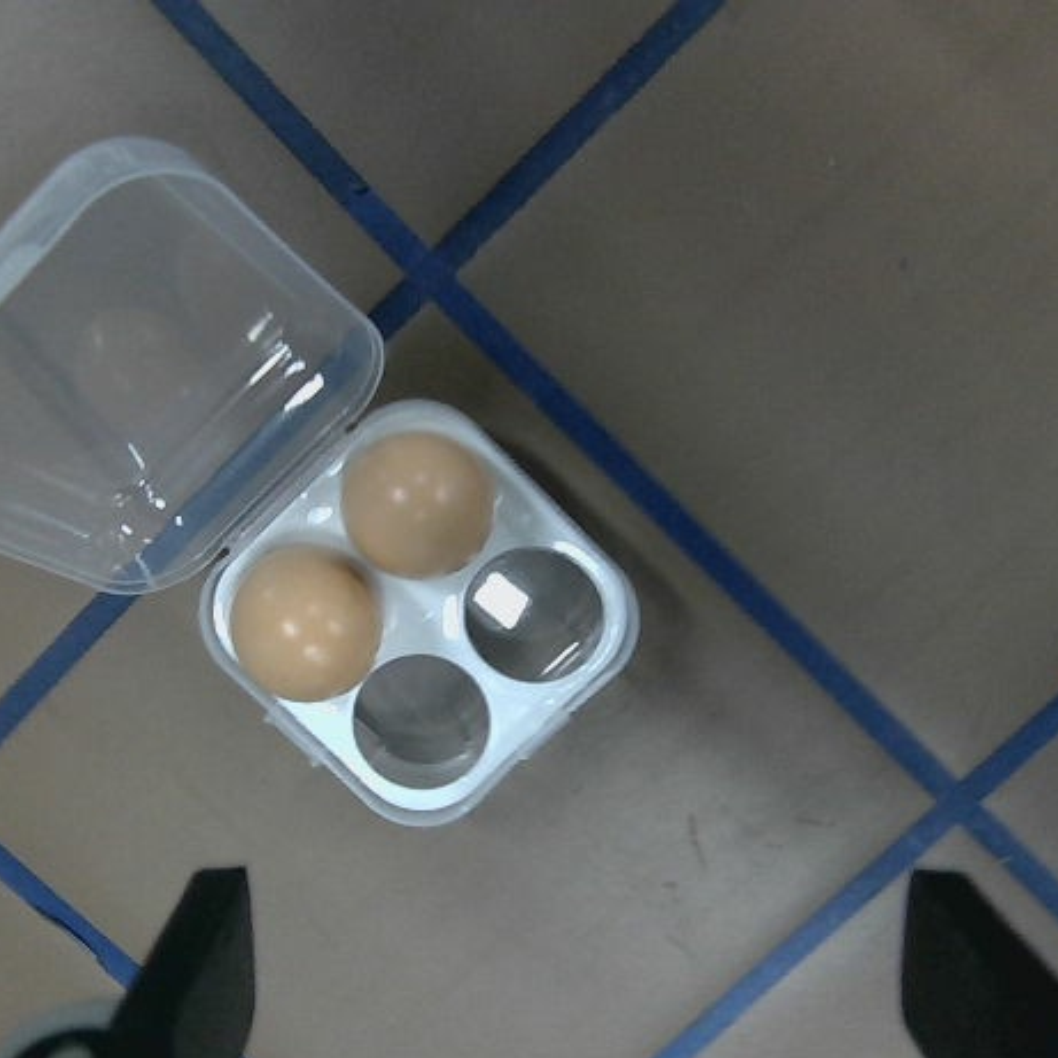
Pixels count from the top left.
What depth would a depth sensor at the camera report for the brown egg at (304, 618)?
Options: 78.3 cm | 46.6 cm | 27.7 cm
27.7 cm
1.7 cm wide hole, the brown egg at (304, 618) pass or not
Options: No | Yes
No
How much distance separates the camera from the lid?
Options: 32.5 cm | 16.6 cm | 63.6 cm
32.5 cm
